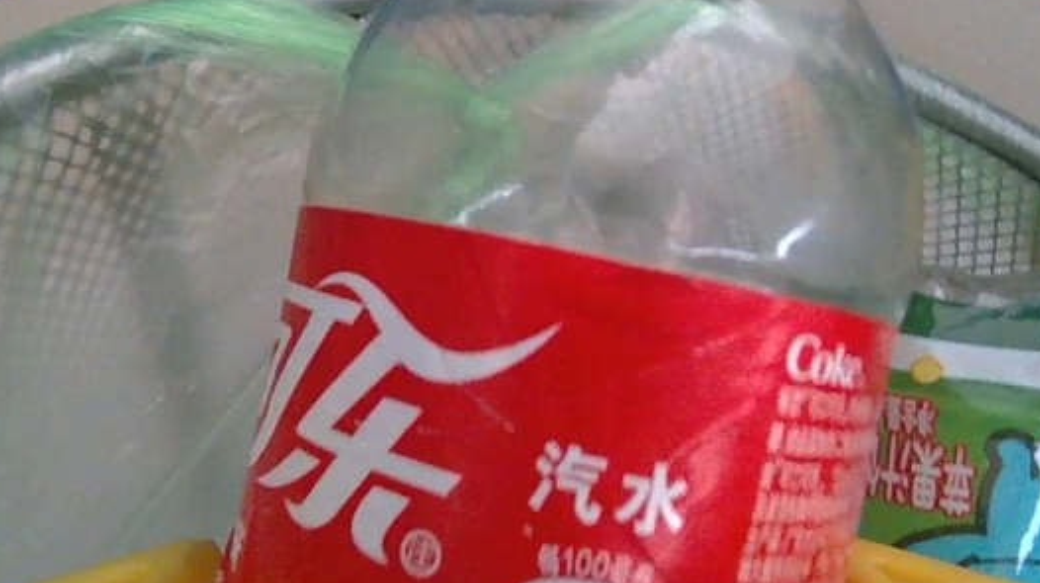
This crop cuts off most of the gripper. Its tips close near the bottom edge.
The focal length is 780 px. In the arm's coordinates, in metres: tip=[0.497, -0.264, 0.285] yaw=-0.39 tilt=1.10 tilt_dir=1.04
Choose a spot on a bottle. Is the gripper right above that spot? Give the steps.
Bottle: at (556, 469)
Going straight down, the gripper lands at: (510, 578)
Offset right in the picture ~ -0.006 m (measured parallel to the ground, though from here the point appears right of the landing spot)
Offset up in the picture ~ -0.001 m
Picture right, in the arm's axes = (cos(yaw), sin(yaw)) = (cos(-0.39), sin(-0.39)) = (0.925, -0.380)
Picture up, in the arm's axes = (-sin(yaw), cos(yaw)) = (0.380, 0.925)
Move = offset right * picture right + offset up * picture up = -0.006 * (0.925, -0.380) + (-0.001) * (0.380, 0.925) = (-0.006, 0.001) m
Target = tip + move = (0.497, -0.264) + (-0.006, 0.001) = (0.491, -0.263) m
Length of the move = sqrt((-0.006)**2 + 0.001**2) = 0.006 m
Lined up (within 0.02 m)? 0.006 < 0.02, so yes
